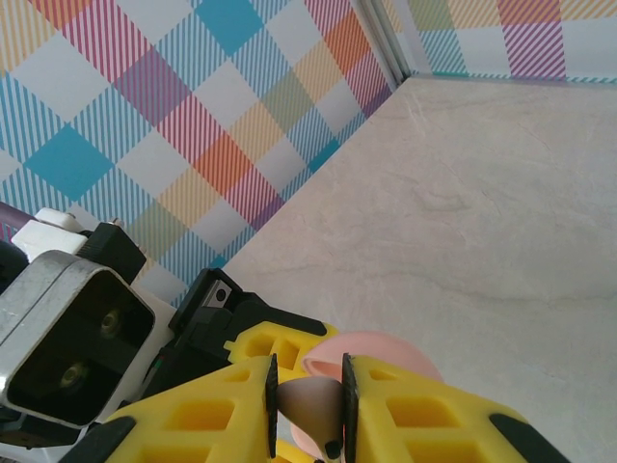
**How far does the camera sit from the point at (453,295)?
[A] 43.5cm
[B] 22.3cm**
A

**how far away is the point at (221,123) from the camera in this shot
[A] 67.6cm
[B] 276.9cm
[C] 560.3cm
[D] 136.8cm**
A

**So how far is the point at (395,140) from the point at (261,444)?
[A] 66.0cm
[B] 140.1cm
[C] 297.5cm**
A

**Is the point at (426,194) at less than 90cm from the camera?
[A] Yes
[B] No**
A

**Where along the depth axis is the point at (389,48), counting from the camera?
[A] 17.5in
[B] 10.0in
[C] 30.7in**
C

